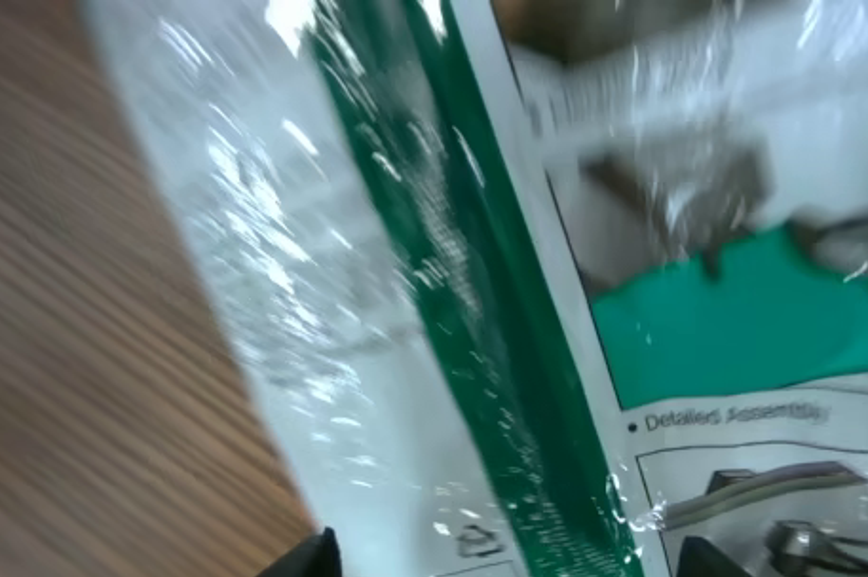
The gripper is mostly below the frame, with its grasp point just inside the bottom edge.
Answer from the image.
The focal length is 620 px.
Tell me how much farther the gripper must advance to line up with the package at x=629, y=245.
2.5 centimeters

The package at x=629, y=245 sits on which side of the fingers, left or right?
right

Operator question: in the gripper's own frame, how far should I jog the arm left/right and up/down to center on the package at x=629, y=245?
right 2.0 centimeters and up 4.4 centimeters

